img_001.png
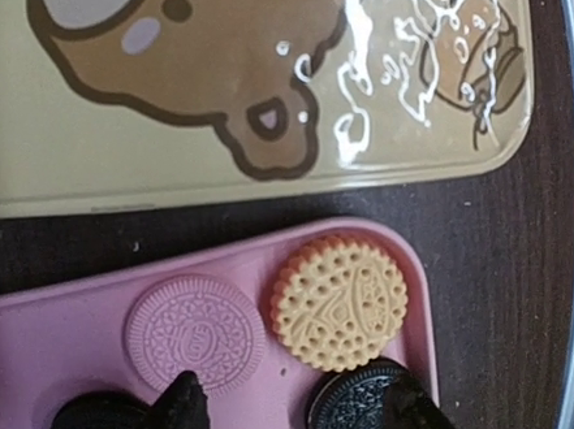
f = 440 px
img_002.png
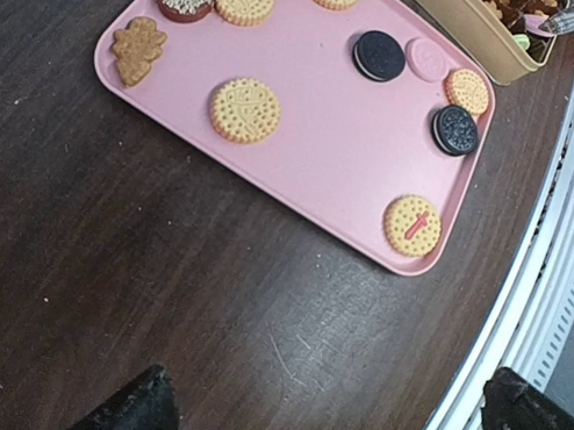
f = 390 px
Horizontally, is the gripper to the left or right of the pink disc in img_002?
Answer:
left
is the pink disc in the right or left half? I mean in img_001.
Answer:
left
